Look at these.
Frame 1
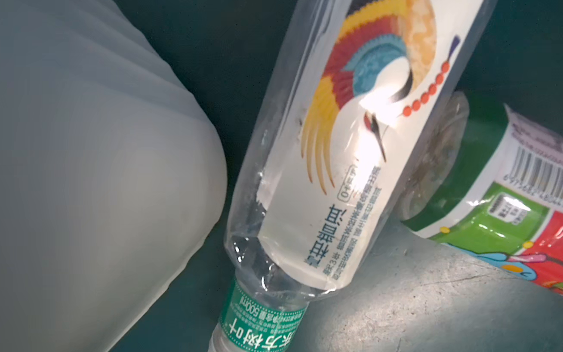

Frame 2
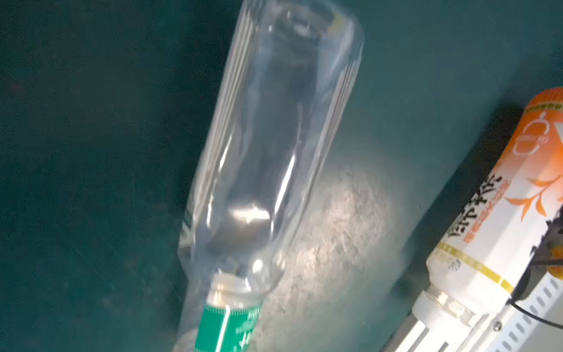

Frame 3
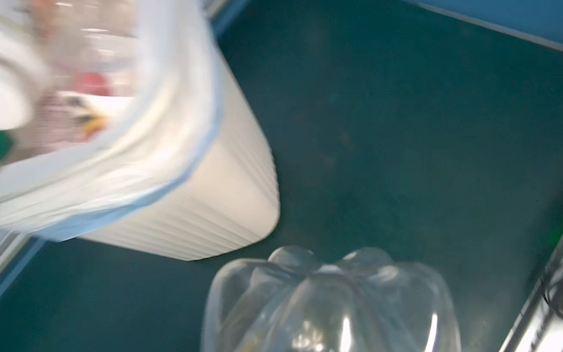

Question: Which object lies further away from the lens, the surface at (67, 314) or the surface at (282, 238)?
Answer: The surface at (67, 314).

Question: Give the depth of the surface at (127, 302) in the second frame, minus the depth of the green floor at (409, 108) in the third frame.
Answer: -0.257 metres.

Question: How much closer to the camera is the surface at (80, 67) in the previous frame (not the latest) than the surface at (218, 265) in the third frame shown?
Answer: 0.286 metres.

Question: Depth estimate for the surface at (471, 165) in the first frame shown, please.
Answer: 0.104 metres.

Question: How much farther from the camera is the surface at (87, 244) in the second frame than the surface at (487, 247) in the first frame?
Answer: 0.078 metres.

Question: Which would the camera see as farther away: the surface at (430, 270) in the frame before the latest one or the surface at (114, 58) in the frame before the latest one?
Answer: The surface at (430, 270) in the frame before the latest one.

